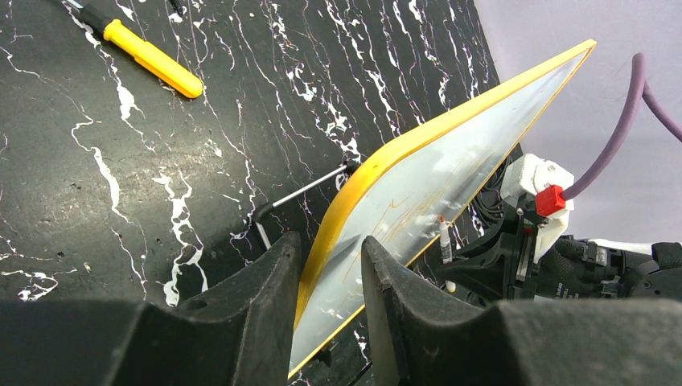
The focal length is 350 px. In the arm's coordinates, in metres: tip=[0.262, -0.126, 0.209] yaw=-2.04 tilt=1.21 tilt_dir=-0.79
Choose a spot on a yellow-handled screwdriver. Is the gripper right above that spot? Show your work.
Yellow-handled screwdriver: pixel (149, 56)
Going straight down, the gripper lands at: (186, 254)
Gap right in the picture: about -0.049 m
Gap up in the picture: about 0.160 m
Picture right, in the arm's axes = (cos(yaw), sin(yaw)) = (cos(-2.04), sin(-2.04)) = (-0.452, -0.892)
Picture up, in the arm's axes = (-sin(yaw), cos(yaw)) = (0.892, -0.452)
Move = gap right * picture right + gap up * picture up = -0.049 * (-0.452, -0.892) + 0.160 * (0.892, -0.452) = (0.165, -0.029) m
Goal = tip + move = (0.262, -0.126) + (0.165, -0.029) = (0.427, -0.155) m
Distance to move = sqrt(0.165^2 + (-0.029)^2) = 0.168 m
Lined up (within 0.02 m)? 0.168 >= 0.02, so no
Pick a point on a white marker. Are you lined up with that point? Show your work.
White marker: pixel (446, 248)
Going straight down, the gripper lands at: (186, 254)
Gap right in the picture: about 0.273 m
Gap up in the picture: about 0.012 m
Picture right, in the arm's axes = (cos(yaw), sin(yaw)) = (cos(-2.04), sin(-2.04)) = (-0.452, -0.892)
Picture up, in the arm's axes = (-sin(yaw), cos(yaw)) = (0.892, -0.452)
Move = gap right * picture right + gap up * picture up = 0.273 * (-0.452, -0.892) + 0.012 * (0.892, -0.452) = (-0.113, -0.249) m
Goal = tip + move = (0.262, -0.126) + (-0.113, -0.249) = (0.149, -0.375) m
Distance to move = sqrt((-0.113)^2 + (-0.249)^2) = 0.273 m
Lined up (within 0.02 m)? 0.273 >= 0.02, so no
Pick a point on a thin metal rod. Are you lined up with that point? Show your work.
Thin metal rod: pixel (314, 184)
Going straight down, the gripper lands at: (186, 254)
Gap right in the picture: about 0.131 m
Gap up in the picture: about 0.081 m
Picture right, in the arm's axes = (cos(yaw), sin(yaw)) = (cos(-2.04), sin(-2.04)) = (-0.452, -0.892)
Picture up, in the arm's axes = (-sin(yaw), cos(yaw)) = (0.892, -0.452)
Move = gap right * picture right + gap up * picture up = 0.131 * (-0.452, -0.892) + 0.081 * (0.892, -0.452) = (0.013, -0.153) m
Goal = tip + move = (0.262, -0.126) + (0.013, -0.153) = (0.275, -0.279) m
Distance to move = sqrt(0.013^2 + (-0.153)^2) = 0.154 m
Lined up (within 0.02 m)? 0.154 >= 0.02, so no
